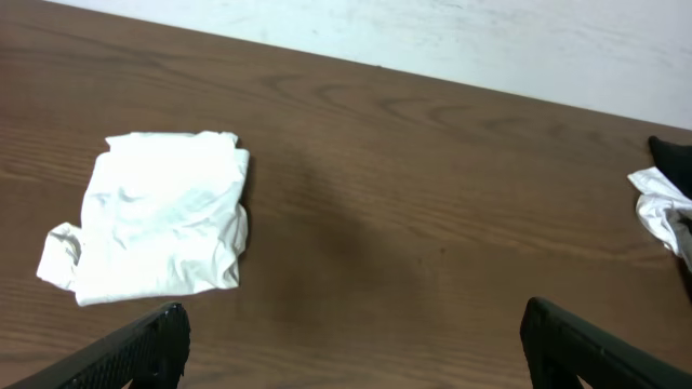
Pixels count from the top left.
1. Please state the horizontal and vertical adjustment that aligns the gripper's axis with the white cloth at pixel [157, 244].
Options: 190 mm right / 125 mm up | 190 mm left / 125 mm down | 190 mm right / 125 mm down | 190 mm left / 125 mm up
190 mm left / 125 mm down
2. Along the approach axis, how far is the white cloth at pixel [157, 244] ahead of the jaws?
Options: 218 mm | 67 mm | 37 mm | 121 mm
218 mm
